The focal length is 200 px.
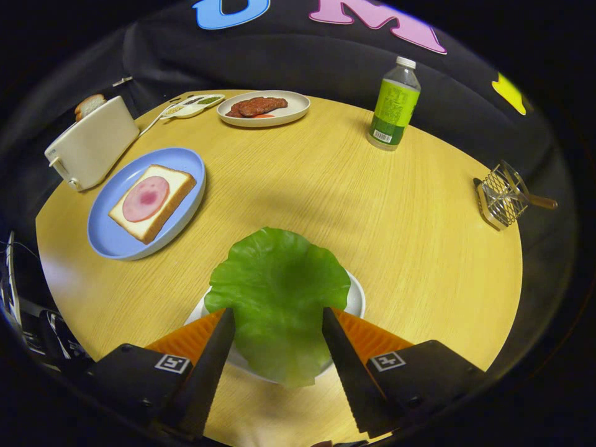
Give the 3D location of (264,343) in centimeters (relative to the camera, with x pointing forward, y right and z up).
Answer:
(12.8, -2.4, -10.5)

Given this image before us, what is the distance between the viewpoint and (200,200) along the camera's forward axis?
22.3 centimetres

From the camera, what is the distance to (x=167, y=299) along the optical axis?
6.74 inches

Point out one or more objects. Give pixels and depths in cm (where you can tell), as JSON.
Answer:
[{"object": "condiment dish", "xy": [192, 105], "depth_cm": 41.6}, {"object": "toaster", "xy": [91, 148]}, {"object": "white tray", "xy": [357, 298], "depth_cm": 17.3}, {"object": "lettuce leaf", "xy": [279, 298], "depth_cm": 15.1}]

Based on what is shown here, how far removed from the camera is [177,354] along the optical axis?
0.067 meters

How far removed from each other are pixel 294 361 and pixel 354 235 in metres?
0.160

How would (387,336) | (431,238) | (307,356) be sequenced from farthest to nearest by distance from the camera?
1. (431,238)
2. (307,356)
3. (387,336)

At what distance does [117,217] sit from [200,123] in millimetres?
317

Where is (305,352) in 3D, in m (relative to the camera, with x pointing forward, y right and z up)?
(0.125, 0.008, -0.112)

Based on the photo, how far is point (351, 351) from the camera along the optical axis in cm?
8.2

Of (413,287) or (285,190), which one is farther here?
(285,190)

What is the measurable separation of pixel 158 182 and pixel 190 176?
49 mm

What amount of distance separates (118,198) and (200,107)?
354 millimetres

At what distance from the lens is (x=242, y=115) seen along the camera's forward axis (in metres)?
0.355

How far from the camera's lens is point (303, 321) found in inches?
5.57

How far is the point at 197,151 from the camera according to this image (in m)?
0.314

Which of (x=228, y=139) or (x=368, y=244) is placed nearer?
(x=368, y=244)

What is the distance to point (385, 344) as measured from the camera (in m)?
0.083
